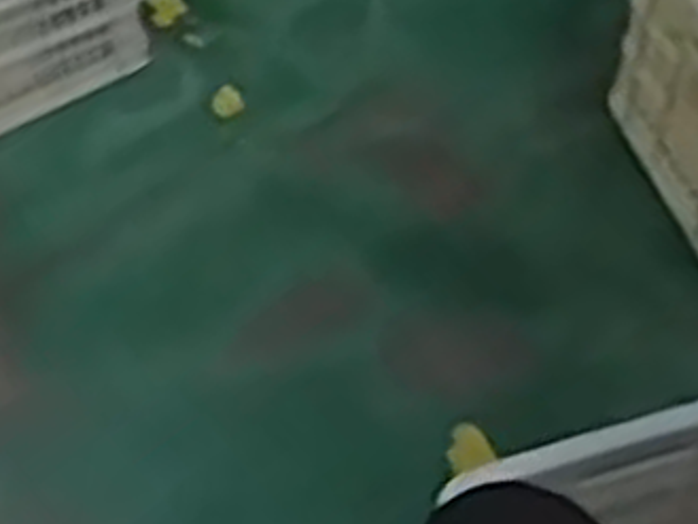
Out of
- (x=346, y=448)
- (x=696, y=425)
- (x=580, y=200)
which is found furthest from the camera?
(x=580, y=200)

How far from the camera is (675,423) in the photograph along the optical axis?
1.303 m

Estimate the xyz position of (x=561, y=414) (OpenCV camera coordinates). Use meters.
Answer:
(0.211, 0.152, 1.619)

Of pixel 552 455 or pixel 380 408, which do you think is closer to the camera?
pixel 552 455

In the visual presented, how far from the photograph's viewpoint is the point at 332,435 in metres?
1.544

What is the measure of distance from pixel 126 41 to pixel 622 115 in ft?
1.838

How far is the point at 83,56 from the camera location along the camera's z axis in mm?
1796

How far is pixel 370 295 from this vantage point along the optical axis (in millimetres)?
1617

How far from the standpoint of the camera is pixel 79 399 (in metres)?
1.421

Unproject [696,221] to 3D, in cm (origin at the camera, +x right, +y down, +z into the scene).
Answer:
(37.2, -4.3, 173.4)

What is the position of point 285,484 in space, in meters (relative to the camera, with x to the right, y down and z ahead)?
(-0.057, 0.201, 1.479)

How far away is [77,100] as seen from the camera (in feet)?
6.007

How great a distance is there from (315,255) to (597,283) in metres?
0.303

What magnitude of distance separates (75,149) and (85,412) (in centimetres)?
52.1

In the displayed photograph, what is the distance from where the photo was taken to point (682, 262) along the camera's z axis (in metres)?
1.755

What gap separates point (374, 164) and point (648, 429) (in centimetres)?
44.1

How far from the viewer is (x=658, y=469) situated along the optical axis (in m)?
1.365

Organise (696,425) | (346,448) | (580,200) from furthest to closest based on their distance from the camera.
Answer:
(580,200) > (346,448) > (696,425)

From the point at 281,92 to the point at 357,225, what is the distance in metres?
0.178

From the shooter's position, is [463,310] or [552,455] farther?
[463,310]

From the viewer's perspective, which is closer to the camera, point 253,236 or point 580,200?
point 253,236

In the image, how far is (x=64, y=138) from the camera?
185.5 centimetres

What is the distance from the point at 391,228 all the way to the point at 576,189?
0.226m
